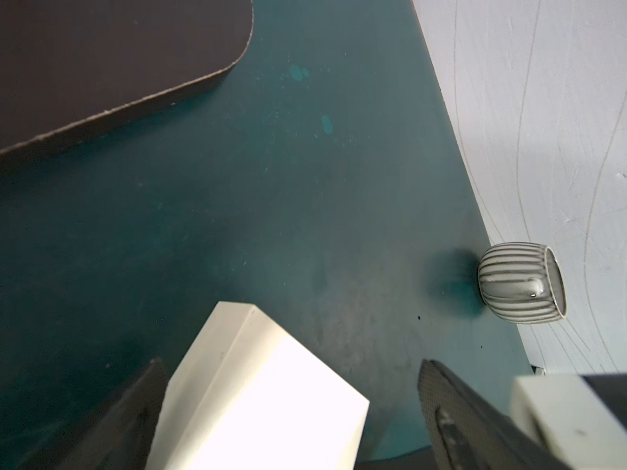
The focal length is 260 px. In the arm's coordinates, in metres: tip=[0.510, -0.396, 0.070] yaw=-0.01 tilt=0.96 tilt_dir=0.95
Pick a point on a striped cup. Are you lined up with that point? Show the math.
Striped cup: at (520, 282)
Spot straight below the gripper: (271, 369)
Gap right in the picture ~ 0.336 m
Gap up in the picture ~ 0.046 m
Picture right, in the arm's axes = (cos(yaw), sin(yaw)) = (cos(-0.01), sin(-0.01)) = (1.000, -0.010)
Picture up, in the arm's axes = (-sin(yaw), cos(yaw)) = (0.010, 1.000)
Move = gap right * picture right + gap up * picture up = 0.336 * (1.000, -0.010) + 0.046 * (0.010, 1.000) = (0.336, 0.043) m
New position = tip + move = (0.510, -0.396) + (0.336, 0.043) = (0.846, -0.353) m
Length of the move = sqrt(0.336**2 + 0.043**2) = 0.339 m
Lined up (within 0.02 m)? 0.339 >= 0.02, so no
